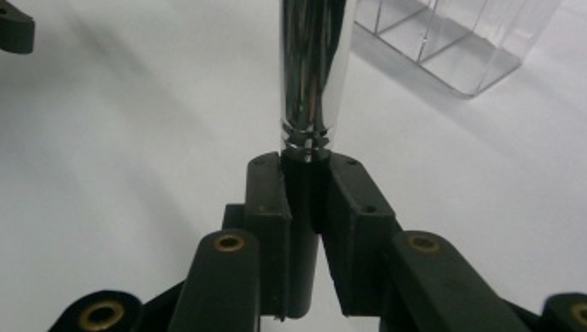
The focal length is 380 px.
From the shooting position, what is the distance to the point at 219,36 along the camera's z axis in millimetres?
295

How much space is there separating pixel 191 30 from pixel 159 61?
4.2 centimetres

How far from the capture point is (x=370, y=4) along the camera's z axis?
0.28 m

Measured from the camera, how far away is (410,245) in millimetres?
71

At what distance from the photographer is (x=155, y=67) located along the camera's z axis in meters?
0.28

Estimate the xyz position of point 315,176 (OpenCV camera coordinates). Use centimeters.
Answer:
(0.5, 0.3, 9.6)

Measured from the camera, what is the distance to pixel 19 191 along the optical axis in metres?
0.22

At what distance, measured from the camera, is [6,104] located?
258 millimetres

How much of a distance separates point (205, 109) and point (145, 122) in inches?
1.63

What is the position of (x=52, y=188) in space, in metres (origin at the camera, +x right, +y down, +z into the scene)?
(-0.148, 0.014, 0.218)

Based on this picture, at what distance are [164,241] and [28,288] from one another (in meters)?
0.07

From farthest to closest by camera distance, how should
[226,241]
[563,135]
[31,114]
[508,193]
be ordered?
[31,114]
[563,135]
[508,193]
[226,241]

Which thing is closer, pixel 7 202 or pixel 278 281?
pixel 278 281

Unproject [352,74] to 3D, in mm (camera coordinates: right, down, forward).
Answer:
(40, -64, 266)

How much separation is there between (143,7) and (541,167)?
0.32 m

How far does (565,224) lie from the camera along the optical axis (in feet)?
0.65

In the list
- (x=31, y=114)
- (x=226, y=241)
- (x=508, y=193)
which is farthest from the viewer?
(x=31, y=114)

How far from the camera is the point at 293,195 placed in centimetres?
9.7

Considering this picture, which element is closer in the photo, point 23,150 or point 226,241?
point 226,241

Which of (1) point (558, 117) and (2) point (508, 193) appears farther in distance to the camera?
(1) point (558, 117)

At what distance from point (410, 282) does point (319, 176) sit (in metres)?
0.04

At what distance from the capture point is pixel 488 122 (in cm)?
23.8

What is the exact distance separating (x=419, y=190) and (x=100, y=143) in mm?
199
